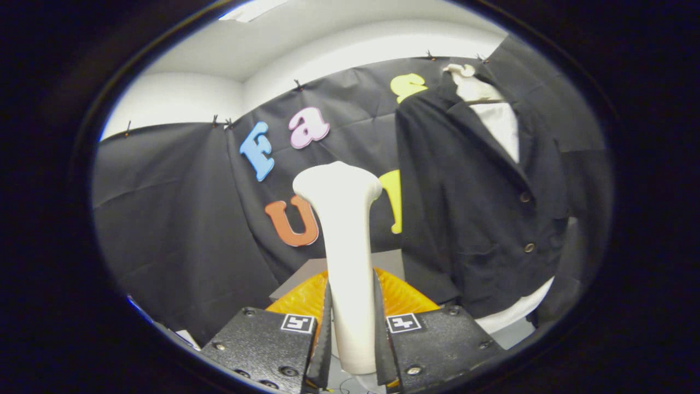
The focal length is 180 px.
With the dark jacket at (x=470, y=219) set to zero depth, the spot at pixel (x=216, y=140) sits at 46.9 cm.
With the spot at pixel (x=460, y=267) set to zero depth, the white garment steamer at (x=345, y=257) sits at -17.7 cm.
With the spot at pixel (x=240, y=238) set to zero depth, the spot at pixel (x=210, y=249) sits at -21.8 cm.
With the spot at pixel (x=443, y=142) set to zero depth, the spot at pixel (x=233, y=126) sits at 54.2 cm.
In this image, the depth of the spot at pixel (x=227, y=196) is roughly 79.6 cm.
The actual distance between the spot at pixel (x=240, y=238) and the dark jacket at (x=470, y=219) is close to 102.5 cm.
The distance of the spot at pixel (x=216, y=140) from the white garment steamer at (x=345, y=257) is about 112.0 cm.
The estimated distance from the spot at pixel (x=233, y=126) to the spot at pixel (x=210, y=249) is 84.5 cm.
